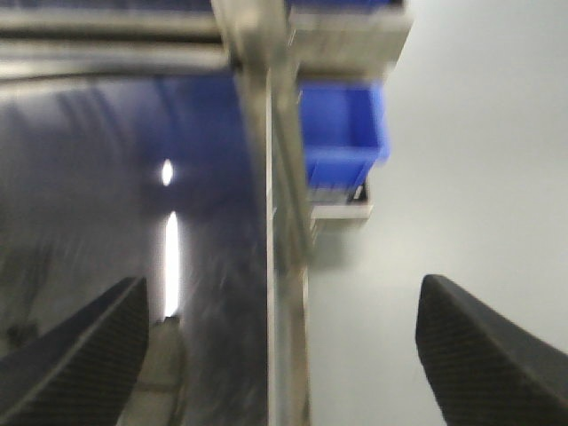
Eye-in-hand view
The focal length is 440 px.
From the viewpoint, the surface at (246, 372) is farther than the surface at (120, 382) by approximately 0.23 m.
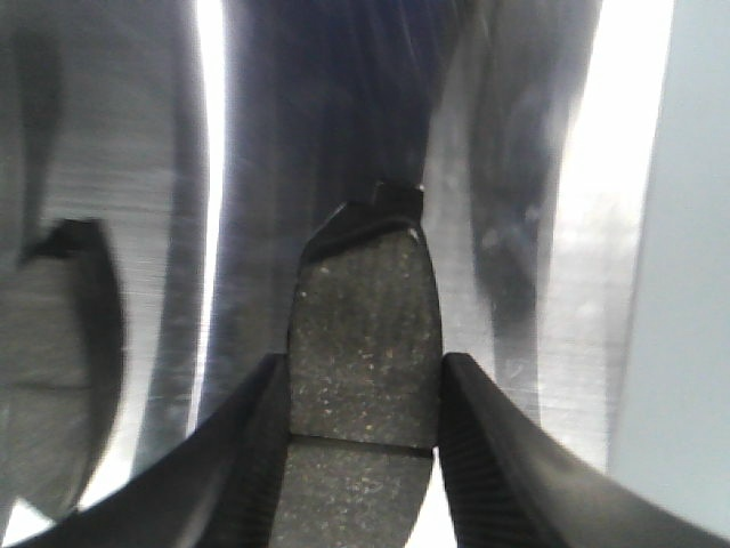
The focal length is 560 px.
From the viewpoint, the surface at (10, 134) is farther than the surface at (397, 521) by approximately 0.10 m.
